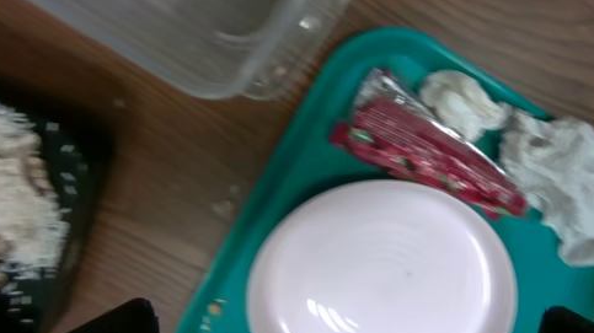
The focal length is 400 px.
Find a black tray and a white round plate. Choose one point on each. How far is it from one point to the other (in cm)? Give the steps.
Black tray: at (1, 321), depth ≈ 29.8 cm
White round plate: at (381, 289), depth ≈ 29.4 cm
Difference in the image plane ≈ 28.7 cm
Depth difference = 29.8 − 29.4 = 0.4 cm
Straight-line distance = √(difference in the image plane² + depth difference²) = √(28.7² + 0.4²) = 28.7 cm
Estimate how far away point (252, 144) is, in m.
0.273
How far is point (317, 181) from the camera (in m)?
0.276
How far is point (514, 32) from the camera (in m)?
0.257
